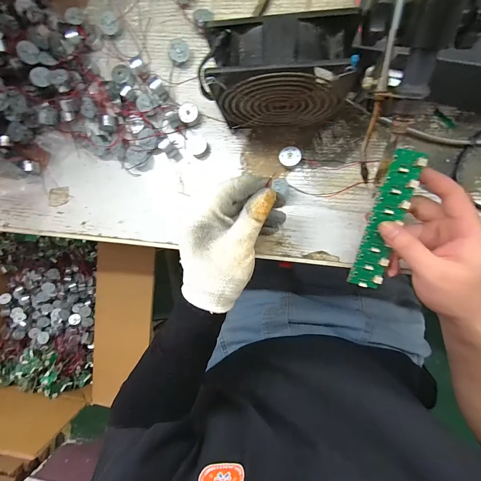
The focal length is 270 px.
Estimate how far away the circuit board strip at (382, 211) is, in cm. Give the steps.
Opposite edges: (412, 149), (361, 287)
True size ≈ 14.4 cm
Size in the image = √((412 − 361)² + (287 − 149)²) = 147 px
Distance = focal length × true size ÷ size in the image = 270 × 14.4 ÷ 147 = 26.4 cm
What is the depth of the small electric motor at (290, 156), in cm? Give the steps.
Opposite edges: (278, 157), (302, 157)
True size ≈ 2.8 cm
Size in the image = 302 − 278 = 24 px
Distance = focal length × true size ÷ size in the image = 270 × 2.8 ÷ 24 = 31.5 cm
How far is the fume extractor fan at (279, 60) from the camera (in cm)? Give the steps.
Opposite edges: (198, 71), (356, 71)
True size ≈ 15.0 cm
Size in the image = 356 − 198 = 158 px
Distance = focal length × true size ÷ size in the image = 270 × 15.0 ÷ 158 = 25.6 cm
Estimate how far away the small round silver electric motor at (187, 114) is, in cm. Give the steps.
Opposite edges: (188, 102), (188, 123)
True size ≈ 2.5 cm
Size in the image = 123 − 102 = 21 px
Distance = focal length × true size ÷ size in the image = 270 × 2.5 ÷ 21 = 32.1 cm
